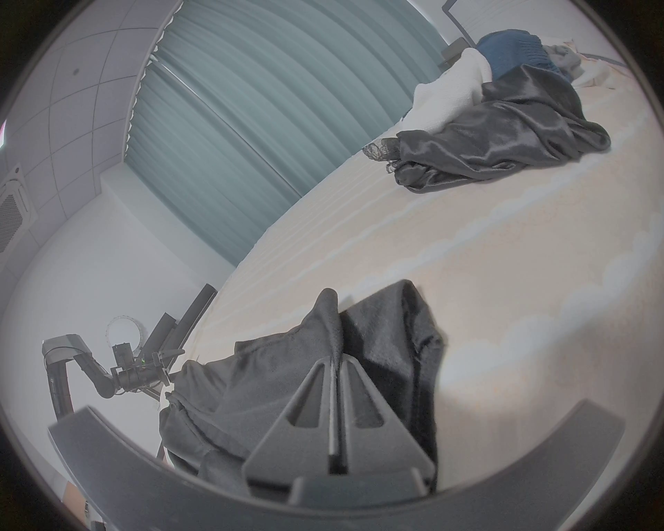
**How far is the spot at [212, 177] from where the picture was taken?**
From the look of it, the spot at [212, 177] is 1.508 m from the camera.

**Depth-wise, which is further back, the spot at [424, 288] or the spot at [313, 245]?**
Looking at the spot at [424, 288] and the spot at [313, 245], the one further back is the spot at [313, 245].

**the depth at the spot at [244, 281]?**
Seen from the camera, the spot at [244, 281] lies at a depth of 0.579 m.

**Need depth of the spot at [300, 230] from the camera.**
The distance from the camera to the spot at [300, 230] is 0.473 m.

**Depth to the spot at [187, 219], please.**
The spot at [187, 219] appears at a camera distance of 1.922 m.

**Tell me the distance from the viewpoint to the spot at [315, 170].**
The camera sees the spot at [315, 170] at a depth of 1.368 m.

**how far between the spot at [244, 281] and the spot at [300, 230]**
Going straight from the spot at [244, 281] to the spot at [300, 230] covers 0.283 m.

